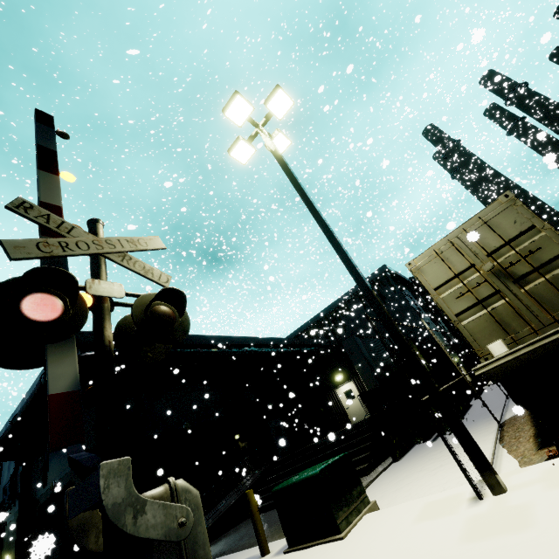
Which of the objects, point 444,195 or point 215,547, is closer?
point 215,547

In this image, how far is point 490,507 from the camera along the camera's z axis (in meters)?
3.54

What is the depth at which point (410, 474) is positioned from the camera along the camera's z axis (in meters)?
7.46

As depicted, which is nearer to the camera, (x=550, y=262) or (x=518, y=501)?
(x=518, y=501)

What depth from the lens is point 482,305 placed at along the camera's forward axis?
19.2 ft

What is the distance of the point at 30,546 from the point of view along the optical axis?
612 inches

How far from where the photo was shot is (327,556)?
14.4ft

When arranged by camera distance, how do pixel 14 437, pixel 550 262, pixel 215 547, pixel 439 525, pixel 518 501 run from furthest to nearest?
pixel 14 437 → pixel 215 547 → pixel 550 262 → pixel 439 525 → pixel 518 501

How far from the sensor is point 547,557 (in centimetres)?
234

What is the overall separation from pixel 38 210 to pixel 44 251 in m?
0.69

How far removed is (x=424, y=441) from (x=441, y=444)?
6.19ft

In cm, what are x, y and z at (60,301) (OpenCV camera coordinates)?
(-217, 22, 277)

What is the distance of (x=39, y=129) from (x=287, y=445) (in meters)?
22.3

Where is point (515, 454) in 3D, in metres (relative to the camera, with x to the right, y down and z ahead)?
(4.52, 3.35, 5.35)

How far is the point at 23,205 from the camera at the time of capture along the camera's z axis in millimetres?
3268

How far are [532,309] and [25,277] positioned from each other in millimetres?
7698

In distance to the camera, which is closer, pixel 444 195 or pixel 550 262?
pixel 550 262

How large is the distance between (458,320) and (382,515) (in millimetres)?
4065

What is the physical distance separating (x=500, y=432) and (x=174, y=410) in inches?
616

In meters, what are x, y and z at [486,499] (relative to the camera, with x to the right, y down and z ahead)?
(2.80, 2.98, 3.79)

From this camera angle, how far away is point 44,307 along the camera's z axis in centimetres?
261

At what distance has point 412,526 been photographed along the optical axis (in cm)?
404

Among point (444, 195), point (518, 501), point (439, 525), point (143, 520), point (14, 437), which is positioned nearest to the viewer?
point (143, 520)
